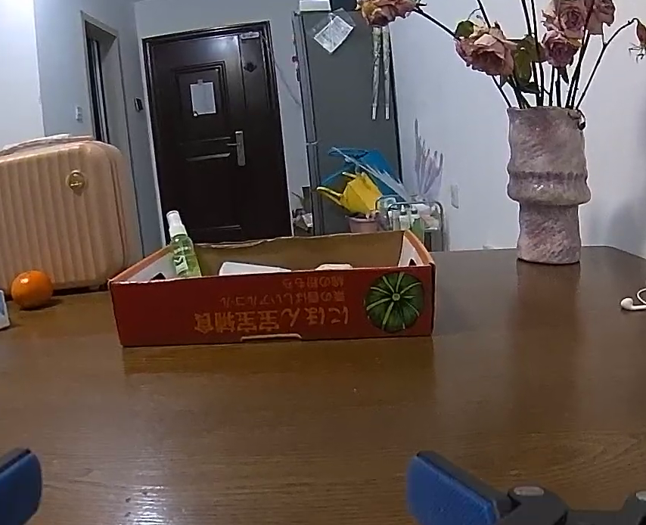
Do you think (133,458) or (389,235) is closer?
(133,458)

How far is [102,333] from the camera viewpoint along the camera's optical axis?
598 mm

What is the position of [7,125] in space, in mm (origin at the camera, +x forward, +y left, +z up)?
(2648, 1669, 792)

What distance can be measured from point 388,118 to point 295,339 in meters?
2.854

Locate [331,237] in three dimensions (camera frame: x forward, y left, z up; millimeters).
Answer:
(725, -11, 32)

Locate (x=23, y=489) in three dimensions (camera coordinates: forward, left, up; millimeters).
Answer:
(100, 63, -48)

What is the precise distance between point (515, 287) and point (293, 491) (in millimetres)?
479

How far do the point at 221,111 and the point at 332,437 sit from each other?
4701mm

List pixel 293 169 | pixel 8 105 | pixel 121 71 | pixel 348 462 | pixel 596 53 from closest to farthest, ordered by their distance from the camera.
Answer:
pixel 348 462, pixel 596 53, pixel 8 105, pixel 121 71, pixel 293 169

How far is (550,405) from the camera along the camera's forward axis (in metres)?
0.372

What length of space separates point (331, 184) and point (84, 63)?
1822 millimetres

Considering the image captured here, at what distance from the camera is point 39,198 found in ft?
2.504

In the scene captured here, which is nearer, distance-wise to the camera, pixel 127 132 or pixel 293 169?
pixel 127 132

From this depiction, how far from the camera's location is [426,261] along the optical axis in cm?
55.2

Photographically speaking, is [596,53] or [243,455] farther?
[596,53]

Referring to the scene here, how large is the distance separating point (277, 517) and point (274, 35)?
4.840 meters

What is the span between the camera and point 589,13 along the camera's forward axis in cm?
65.7

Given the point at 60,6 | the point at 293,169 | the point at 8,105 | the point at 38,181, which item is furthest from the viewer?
the point at 293,169

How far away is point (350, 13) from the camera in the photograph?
3075mm

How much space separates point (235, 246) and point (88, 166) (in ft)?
0.846

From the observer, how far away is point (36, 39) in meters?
2.601

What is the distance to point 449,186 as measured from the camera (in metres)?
2.204

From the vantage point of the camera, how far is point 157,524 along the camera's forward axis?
10.28 inches
